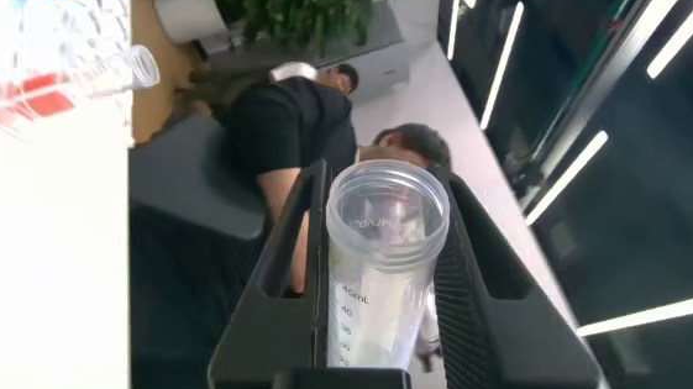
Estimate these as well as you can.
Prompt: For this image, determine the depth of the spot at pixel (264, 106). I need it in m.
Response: Somewhere near 0.748 metres.

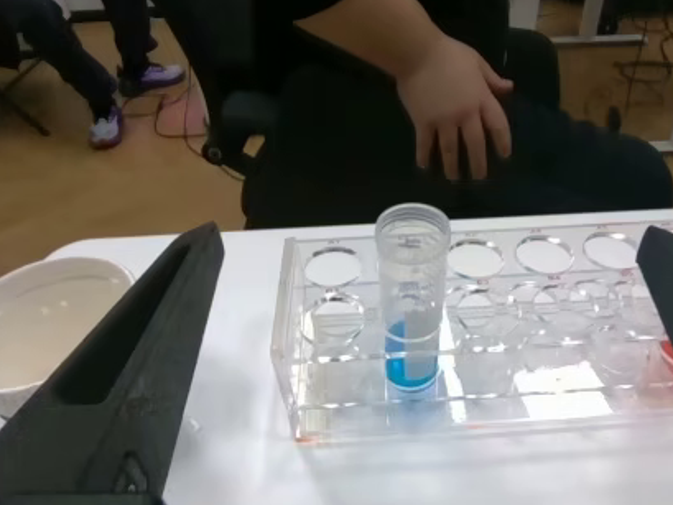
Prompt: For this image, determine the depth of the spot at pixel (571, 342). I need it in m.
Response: Somewhere near 0.269 metres.

